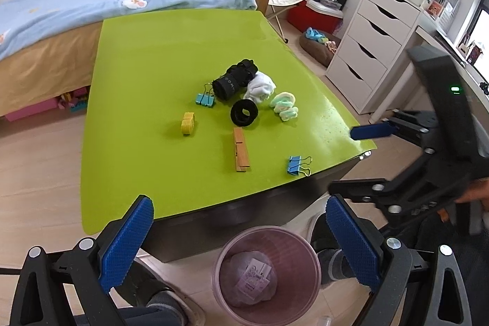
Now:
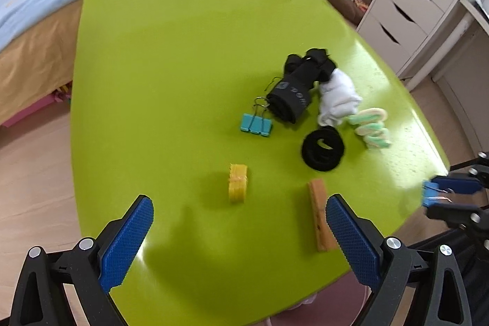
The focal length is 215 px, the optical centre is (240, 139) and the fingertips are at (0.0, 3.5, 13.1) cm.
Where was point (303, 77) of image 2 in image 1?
[236, 75]
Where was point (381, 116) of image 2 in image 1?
[291, 98]
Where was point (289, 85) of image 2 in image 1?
[225, 77]
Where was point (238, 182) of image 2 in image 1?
[187, 120]
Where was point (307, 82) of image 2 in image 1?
[238, 78]
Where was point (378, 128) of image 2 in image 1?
[287, 105]
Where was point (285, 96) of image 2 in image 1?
[221, 81]
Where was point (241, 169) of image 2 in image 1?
[190, 114]
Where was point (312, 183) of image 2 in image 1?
[233, 129]
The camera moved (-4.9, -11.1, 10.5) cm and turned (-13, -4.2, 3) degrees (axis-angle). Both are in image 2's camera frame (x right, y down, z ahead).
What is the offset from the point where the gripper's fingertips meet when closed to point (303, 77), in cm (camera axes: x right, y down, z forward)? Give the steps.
Same point in image 1: (236, 75)
Lens distortion: small
Without the rotation = (236, 75) rotated by (13, 4.2, -3) degrees = (247, 17)
Disparity in y = 17 - 77 = -60 px
Pixels from centre = 17 - 139 = -122 px
Depth = (focal length * move down - pixels from centre * move ahead) / disparity = (215 * (-11.1) - (-122) * 10.5) / (-60) = (-2386.5 - (-1281)) / (-60) = -1105.5 / (-60) = 18.4 cm
Right of the camera ≈ 5.8 cm
Down from the camera ≈ -5.7 cm
From the fingertips = (right, down, depth) - fingertips = (5.8, -5.7, 18.4) - (0.0, 3.5, 13.1) = (5.8, -9.2, 5.3) cm
Between the fingers? no
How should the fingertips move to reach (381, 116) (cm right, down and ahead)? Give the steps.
Same point in image 1: (291, 98)
Lens distortion: large, but it has little effect on this depth
Without the rotation = (291, 98) rotated by (13, 4.2, -3) degrees = (309, 39)
Disparity in y = 39 - 116 = -77 px
Pixels from centre = 39 - 139 = -100 px
Depth = (focal length * move down - pixels from centre * move ahead) / disparity = (215 * (-11.1) - (-100) * 10.5) / (-77) = (-2386.5 - (-1050)) / (-77) = -1336.5 / (-77) = 17.4 cm
Right of the camera ≈ 13.6 cm
Down from the camera ≈ -2.2 cm
From the fingertips = (right, down, depth) - fingertips = (13.6, -2.2, 17.4) - (0.0, 3.5, 13.1) = (13.6, -5.7, 4.3) cm
Between the fingers? no
